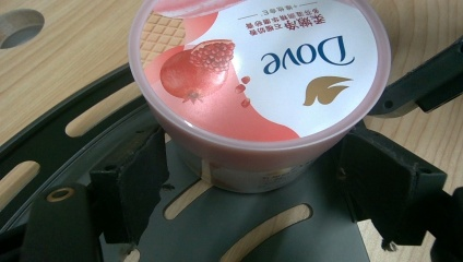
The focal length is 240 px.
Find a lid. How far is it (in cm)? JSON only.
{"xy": [269, 73], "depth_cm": 7.2}
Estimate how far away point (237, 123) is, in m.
0.064
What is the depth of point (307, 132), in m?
0.063
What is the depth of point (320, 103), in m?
0.068
